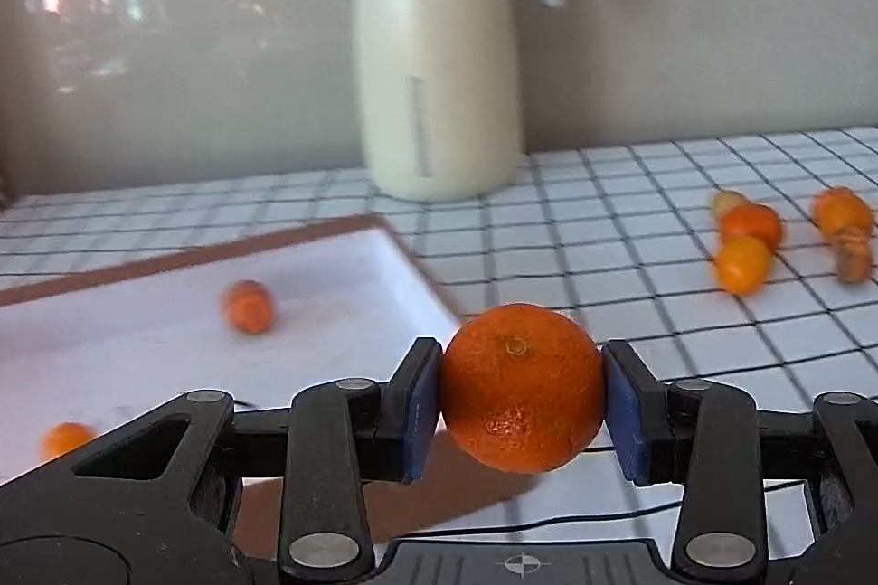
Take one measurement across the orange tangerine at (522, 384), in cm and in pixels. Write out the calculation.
Physical size ≈ 3.5 cm
Edge pixels: (522, 304), (522, 475)
Size in pixels = 475 - 304 = 171 px
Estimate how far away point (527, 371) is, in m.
0.127
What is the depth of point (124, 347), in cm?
34.0
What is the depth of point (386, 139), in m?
0.523
